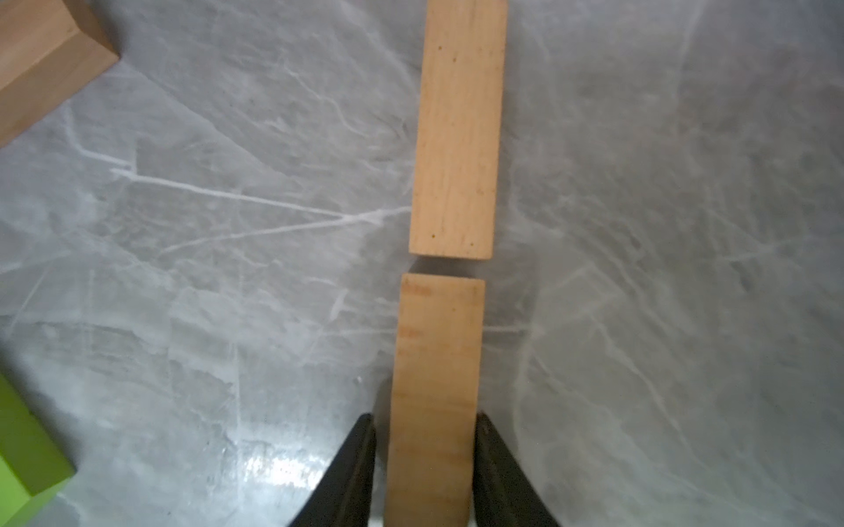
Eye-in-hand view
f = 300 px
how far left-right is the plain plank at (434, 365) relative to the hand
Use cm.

Right by 0.4 cm

